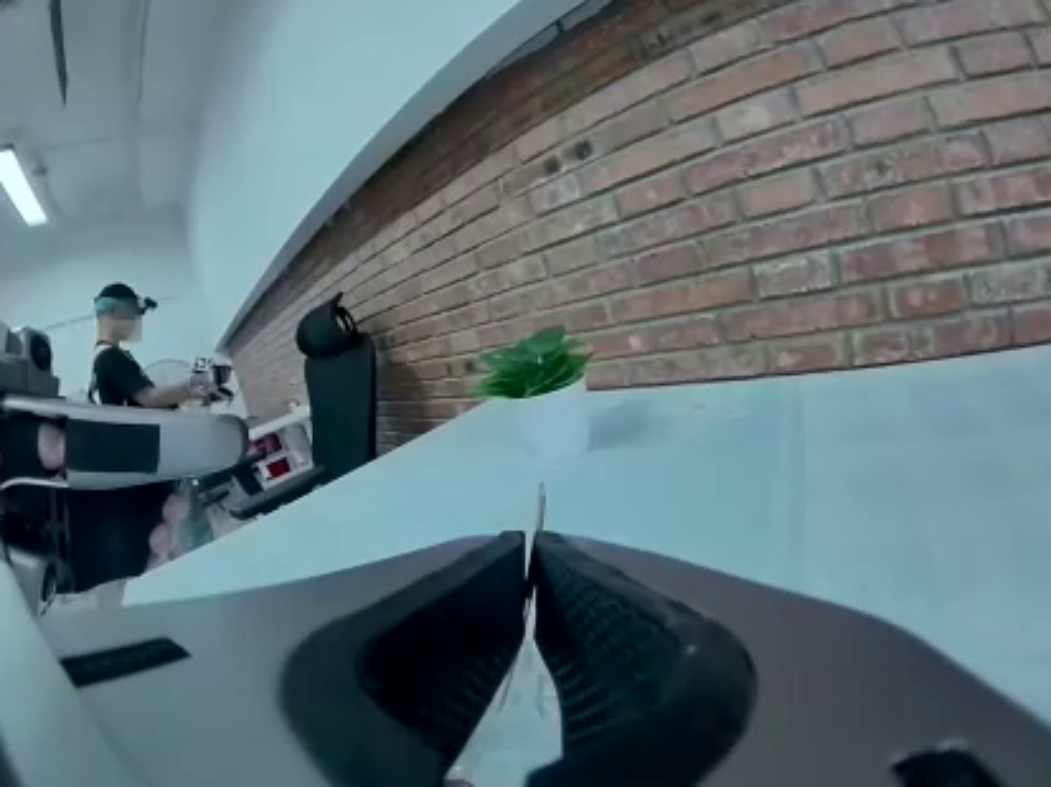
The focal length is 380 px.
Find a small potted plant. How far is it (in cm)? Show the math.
Location: (539, 369)
Opposite edges: (480, 391), (584, 394)
Size in the image = √((584 − 480)² + (394 − 391)²) = 104 px
Physical size ≈ 13.1 cm
Depth = focal length × physical size ÷ size in the image = 380 × 13.1 ÷ 104 = 47.9 cm
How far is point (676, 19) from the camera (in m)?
0.473
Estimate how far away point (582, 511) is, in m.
0.354
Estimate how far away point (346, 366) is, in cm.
107.5
